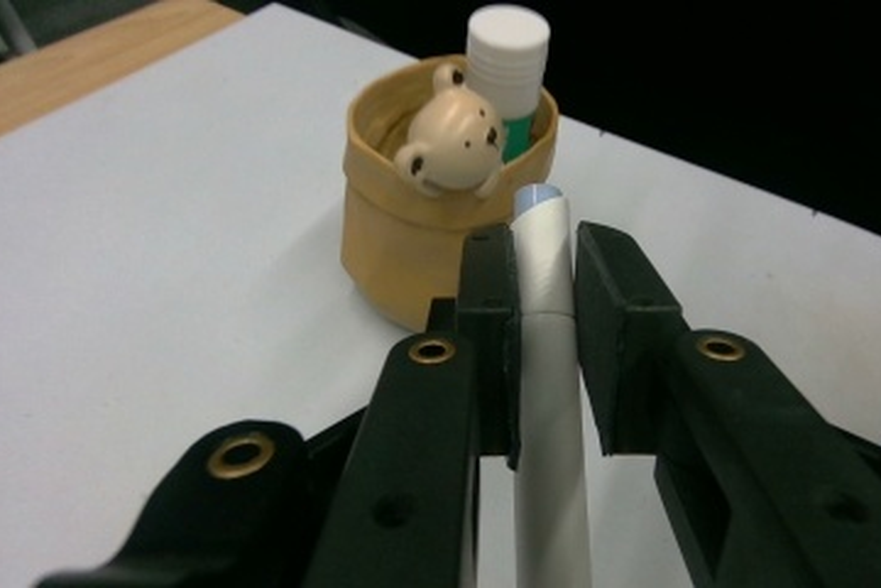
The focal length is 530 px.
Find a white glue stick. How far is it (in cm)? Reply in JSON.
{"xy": [507, 57], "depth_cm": 15.9}
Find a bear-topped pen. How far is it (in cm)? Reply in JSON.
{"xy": [449, 140], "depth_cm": 14.2}
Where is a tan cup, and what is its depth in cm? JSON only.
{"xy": [405, 231], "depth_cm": 17.5}
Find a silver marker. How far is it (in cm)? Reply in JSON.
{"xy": [549, 405], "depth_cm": 9.2}
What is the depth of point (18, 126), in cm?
29.4
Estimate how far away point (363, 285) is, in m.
0.205
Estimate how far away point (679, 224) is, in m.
0.272
